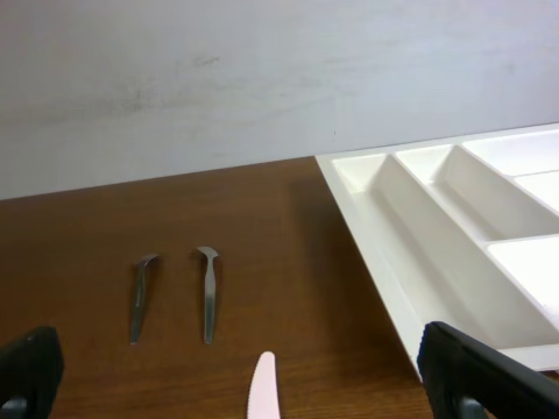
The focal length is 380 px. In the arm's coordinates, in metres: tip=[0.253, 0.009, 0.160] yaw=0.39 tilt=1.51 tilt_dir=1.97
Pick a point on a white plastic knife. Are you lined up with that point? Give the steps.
White plastic knife: pixel (263, 395)
Where the gripper would land, going straight down: below the image
Gap right in the image ≈ -0.007 m
Gap up in the image ≈ 0.101 m
Image right, in the arm's axes = (cos(yaw), sin(yaw)) = (cos(0.39), sin(0.39)) = (0.925, 0.380)
Image up, in the arm's axes = (-sin(yaw), cos(yaw)) = (-0.380, 0.925)
Move = gap right · image right + gap up · image up = -0.007 · (0.925, 0.380) + 0.101 · (-0.380, 0.925) = (-0.045, 0.091) m
Goal = tip + move = (0.253, 0.009) + (-0.045, 0.091) = (0.208, 0.100) m
Distance to move = √((-0.045)² + 0.091²) = 0.102 m
Lined up (within 0.02 m)? 0.102 ≥ 0.02, so no
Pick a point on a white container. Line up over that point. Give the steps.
White container: pixel (479, 211)
Where the gripper would land, going straight down: below the image
Gap right in the image ≈ 0.239 m
Gap up in the image ≈ 0.292 m
Image right, in the arm's axes = (cos(yaw), sin(yaw)) = (cos(0.39), sin(0.39)) = (0.925, 0.380)
Image up, in the arm's axes = (-sin(yaw), cos(yaw)) = (-0.380, 0.925)
Move = gap right · image right + gap up · image up = 0.239 · (0.925, 0.380) + 0.292 · (-0.380, 0.925) = (0.110, 0.361) m
Goal = tip + move = (0.253, 0.009) + (0.110, 0.361) = (0.363, 0.370) m
Distance to move = √(0.110² + 0.361²) = 0.377 m
Lined up already (within 0.02 m)? 0.377 ≥ 0.02, so no
